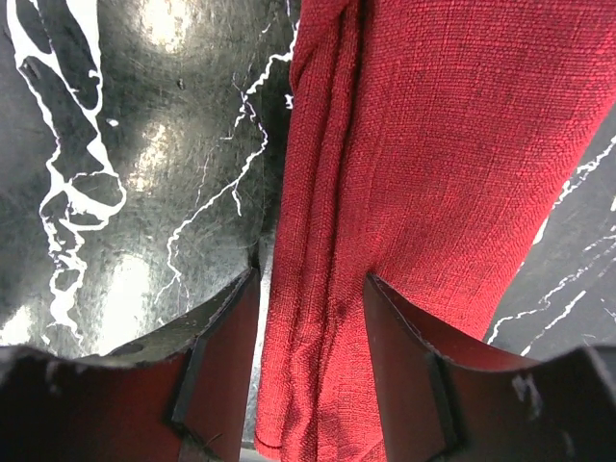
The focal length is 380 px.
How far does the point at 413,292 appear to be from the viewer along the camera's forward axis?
14.7 centimetres

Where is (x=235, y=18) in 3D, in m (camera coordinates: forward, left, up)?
(0.105, 0.022, 0.061)

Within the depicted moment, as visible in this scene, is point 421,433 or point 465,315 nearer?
point 421,433

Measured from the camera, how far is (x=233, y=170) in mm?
129

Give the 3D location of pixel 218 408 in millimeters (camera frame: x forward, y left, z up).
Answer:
(92, 23, -43)

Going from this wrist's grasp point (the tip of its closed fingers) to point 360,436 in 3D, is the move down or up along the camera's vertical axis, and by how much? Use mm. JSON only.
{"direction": "down", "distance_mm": 79}

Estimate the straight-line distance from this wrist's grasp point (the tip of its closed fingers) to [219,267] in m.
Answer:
0.036

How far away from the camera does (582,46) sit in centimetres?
10.3

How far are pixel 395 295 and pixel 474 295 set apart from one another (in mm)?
50

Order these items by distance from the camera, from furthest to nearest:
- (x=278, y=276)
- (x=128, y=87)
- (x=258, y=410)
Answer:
(x=258, y=410) → (x=278, y=276) → (x=128, y=87)

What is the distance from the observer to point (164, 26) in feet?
0.346

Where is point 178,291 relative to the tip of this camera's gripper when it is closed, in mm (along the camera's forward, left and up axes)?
(7, 54, -4)

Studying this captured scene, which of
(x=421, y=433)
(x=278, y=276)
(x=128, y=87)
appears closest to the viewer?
(x=421, y=433)

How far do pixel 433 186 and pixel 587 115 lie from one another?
4.8cm

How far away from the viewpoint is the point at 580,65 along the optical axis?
10.5 cm

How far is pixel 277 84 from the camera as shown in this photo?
0.376 ft

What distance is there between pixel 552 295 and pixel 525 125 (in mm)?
89

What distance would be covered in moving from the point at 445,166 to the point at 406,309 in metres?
0.050

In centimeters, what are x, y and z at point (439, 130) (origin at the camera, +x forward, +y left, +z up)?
(11.8, -4.0, 3.3)

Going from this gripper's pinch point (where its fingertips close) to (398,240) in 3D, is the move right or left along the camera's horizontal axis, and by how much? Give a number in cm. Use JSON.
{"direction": "right", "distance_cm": 3.3}

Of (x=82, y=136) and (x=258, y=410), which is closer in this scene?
(x=82, y=136)

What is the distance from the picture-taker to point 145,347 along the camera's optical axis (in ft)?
0.257

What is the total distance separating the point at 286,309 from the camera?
15.0 cm

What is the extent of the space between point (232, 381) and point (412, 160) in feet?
0.288

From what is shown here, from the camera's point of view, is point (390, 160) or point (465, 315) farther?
point (465, 315)

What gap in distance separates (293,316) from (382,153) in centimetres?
7.3

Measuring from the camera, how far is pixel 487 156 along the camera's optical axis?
12.0 centimetres
